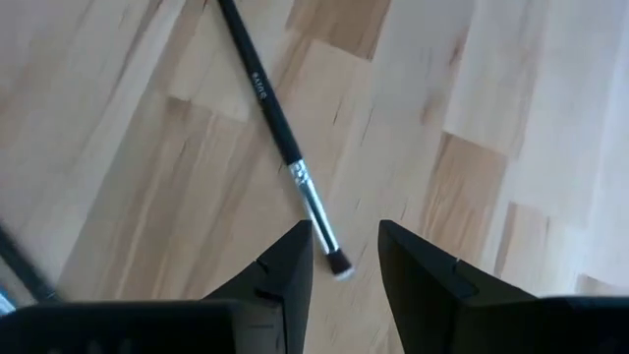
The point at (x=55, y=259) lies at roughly 12 cm from the camera.
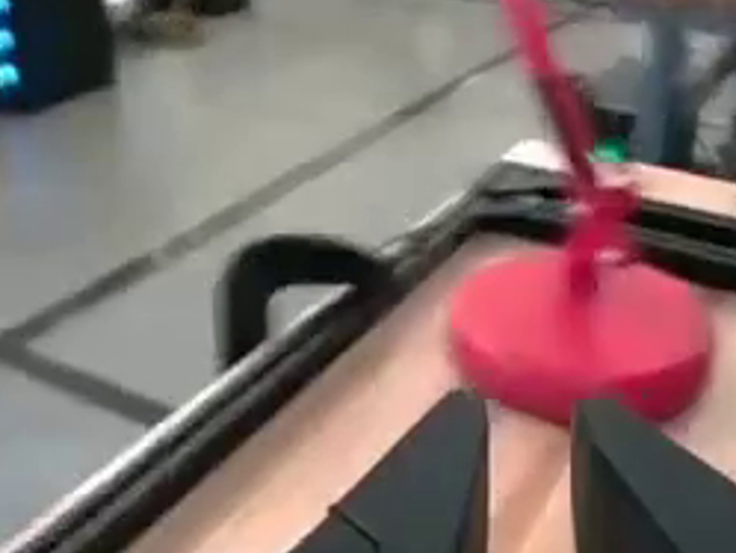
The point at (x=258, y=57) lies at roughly 395 cm from the camera.
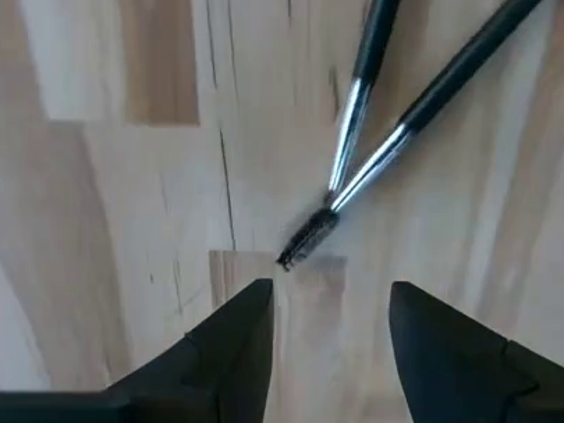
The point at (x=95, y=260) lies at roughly 15 cm from the camera.
